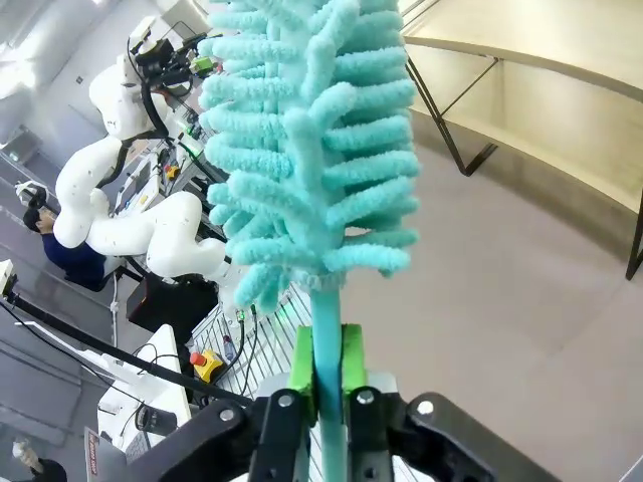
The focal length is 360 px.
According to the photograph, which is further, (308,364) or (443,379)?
(443,379)

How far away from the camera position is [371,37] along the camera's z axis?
9.1 cm

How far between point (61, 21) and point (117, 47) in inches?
56.79

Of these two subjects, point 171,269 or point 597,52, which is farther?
point 171,269

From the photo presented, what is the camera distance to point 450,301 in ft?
1.965

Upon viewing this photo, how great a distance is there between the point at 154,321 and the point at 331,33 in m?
2.488

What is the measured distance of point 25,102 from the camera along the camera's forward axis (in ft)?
12.103

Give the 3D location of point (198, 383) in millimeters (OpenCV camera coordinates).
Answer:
(-252, 277, 681)

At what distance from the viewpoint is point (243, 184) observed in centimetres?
9.6

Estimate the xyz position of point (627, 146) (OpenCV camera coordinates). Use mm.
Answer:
(414, -138, 353)

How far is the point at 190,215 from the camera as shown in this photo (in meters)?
0.924

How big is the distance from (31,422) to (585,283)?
12.736ft

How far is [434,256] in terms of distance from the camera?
0.665 metres

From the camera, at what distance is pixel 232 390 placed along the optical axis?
97.9 cm

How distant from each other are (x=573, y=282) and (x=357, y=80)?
0.551 m

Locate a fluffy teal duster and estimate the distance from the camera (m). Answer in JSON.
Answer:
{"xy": [312, 141], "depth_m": 0.093}

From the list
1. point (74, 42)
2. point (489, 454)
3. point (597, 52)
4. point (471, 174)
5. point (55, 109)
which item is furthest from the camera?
point (55, 109)

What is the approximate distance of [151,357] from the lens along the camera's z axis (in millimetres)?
1115
